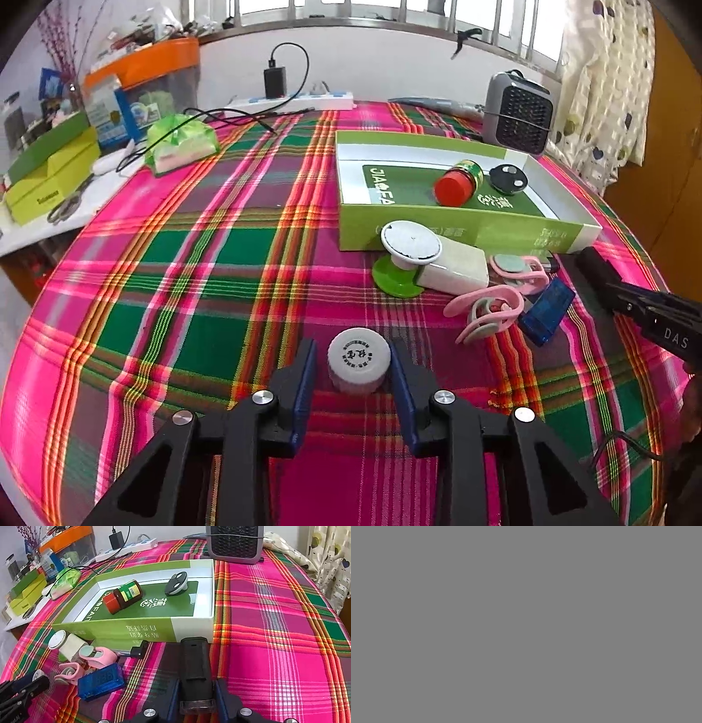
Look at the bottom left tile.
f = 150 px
What distance separates the green box at (156, 629) from the camera? Measure in m. No need to be exact. Answer in a sentence.
I'd say 0.15 metres.
depth of the black cylinder at (196, 669)
Measure in m. No need to be exact. Tell me briefly.
0.12 metres from the camera.
